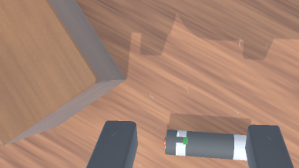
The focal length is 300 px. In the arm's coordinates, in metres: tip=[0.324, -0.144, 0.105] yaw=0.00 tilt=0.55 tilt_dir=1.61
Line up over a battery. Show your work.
Battery: pixel (205, 145)
Spot straight below the gripper: (193, 118)
Gap right in the image ≈ 0.007 m
Gap up in the image ≈ -0.013 m
Image right, in the arm's axes = (cos(yaw), sin(yaw)) = (cos(0.00), sin(0.00)) = (1.000, 0.000)
Image up, in the arm's axes = (-sin(yaw), cos(yaw)) = (0.000, 1.000)
Move = gap right * image right + gap up * image up = 0.007 * (1.000, 0.000) + (-0.013) * (0.000, 1.000) = (0.007, -0.013) m
Target = tip + move = (0.324, -0.144) + (0.007, -0.013) = (0.331, -0.157) m
Length of the move = sqrt(0.007^2 + (-0.013)^2) = 0.015 m
Lined up already (within 0.02 m)? 0.015 < 0.02, so yes
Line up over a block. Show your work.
Block: pixel (29, 33)
Spot straight below the gripper: (193, 118)
Gap right in the image ≈ -0.078 m
Gap up in the image ≈ 0.044 m
Image right, in the arm's axes = (cos(yaw), sin(yaw)) = (cos(0.00), sin(0.00)) = (1.000, 0.000)
Image up, in the arm's axes = (-sin(yaw), cos(yaw)) = (0.000, 1.000)
Move = gap right * image right + gap up * image up = -0.078 * (1.000, 0.000) + 0.044 * (0.000, 1.000) = (-0.078, 0.044) m
Target = tip + move = (0.324, -0.144) + (-0.078, 0.044) = (0.246, -0.100) m
Length of the move = sqrt((-0.078)^2 + 0.044^2) = 0.090 m
Lined up already (within 0.02 m)? 0.090 >= 0.02, so no
